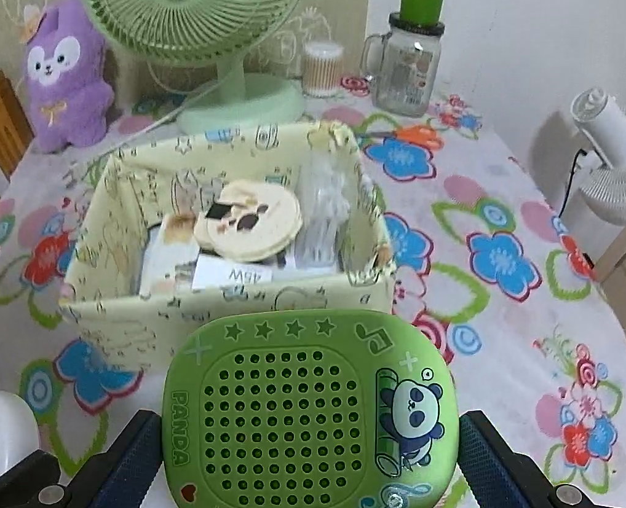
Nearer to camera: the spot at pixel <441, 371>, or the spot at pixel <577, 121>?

spot at pixel <441, 371>

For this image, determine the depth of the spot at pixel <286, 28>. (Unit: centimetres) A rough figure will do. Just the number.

50

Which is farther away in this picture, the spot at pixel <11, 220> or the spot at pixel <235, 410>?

spot at pixel <11, 220>

